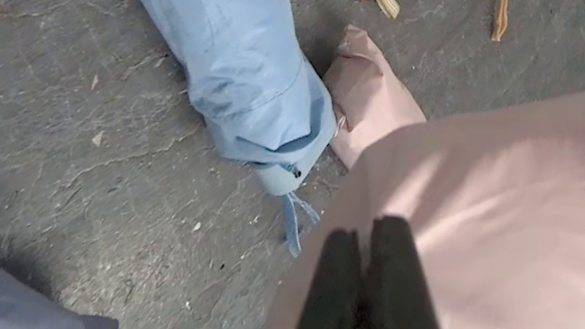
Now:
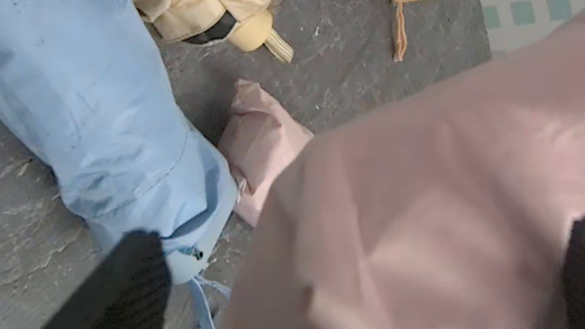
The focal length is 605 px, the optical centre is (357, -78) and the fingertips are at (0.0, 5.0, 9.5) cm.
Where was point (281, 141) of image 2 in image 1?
[381, 89]
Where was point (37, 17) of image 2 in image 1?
out of view
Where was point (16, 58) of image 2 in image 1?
out of view
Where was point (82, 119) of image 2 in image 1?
[217, 28]
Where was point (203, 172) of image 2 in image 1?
[310, 101]
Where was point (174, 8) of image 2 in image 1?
out of view
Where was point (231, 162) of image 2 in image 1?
[333, 98]
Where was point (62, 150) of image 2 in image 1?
[196, 52]
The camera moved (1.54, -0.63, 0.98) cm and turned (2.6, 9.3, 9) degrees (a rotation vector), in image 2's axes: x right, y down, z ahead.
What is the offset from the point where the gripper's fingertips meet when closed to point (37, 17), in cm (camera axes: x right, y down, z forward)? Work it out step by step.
In image 1: out of view, so can't triangulate
Estimated depth ≈ 23.6 cm
Right of the camera ≈ -12.5 cm
Down from the camera ≈ 3.5 cm
Offset = (right, down, depth) - fingertips = (-12.5, 3.5, 23.6) - (0.0, 5.0, 9.5) = (-12.5, -1.5, 14.1) cm
Between the fingers? no
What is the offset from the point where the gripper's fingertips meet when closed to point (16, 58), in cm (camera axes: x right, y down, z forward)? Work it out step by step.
In image 1: out of view, so can't triangulate
Estimated depth ≈ 23.3 cm
Right of the camera ≈ -13.2 cm
Down from the camera ≈ 4.9 cm
Offset = (right, down, depth) - fingertips = (-13.2, 4.9, 23.3) - (0.0, 5.0, 9.5) = (-13.2, -0.1, 13.8) cm
Between the fingers? no
